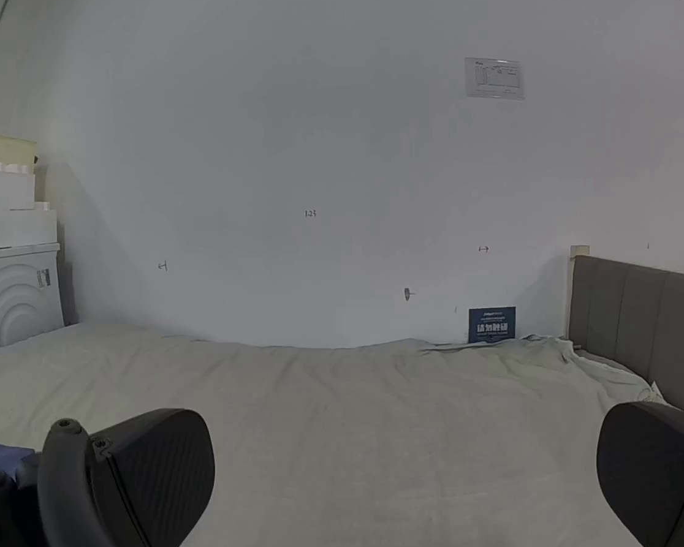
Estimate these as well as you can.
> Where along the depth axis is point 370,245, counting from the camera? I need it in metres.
1.198 metres
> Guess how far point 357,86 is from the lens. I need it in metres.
1.126 metres
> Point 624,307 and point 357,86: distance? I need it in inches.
43.9 inches
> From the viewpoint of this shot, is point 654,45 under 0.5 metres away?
no
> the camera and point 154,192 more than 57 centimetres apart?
yes
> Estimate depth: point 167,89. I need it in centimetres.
123.1 centimetres
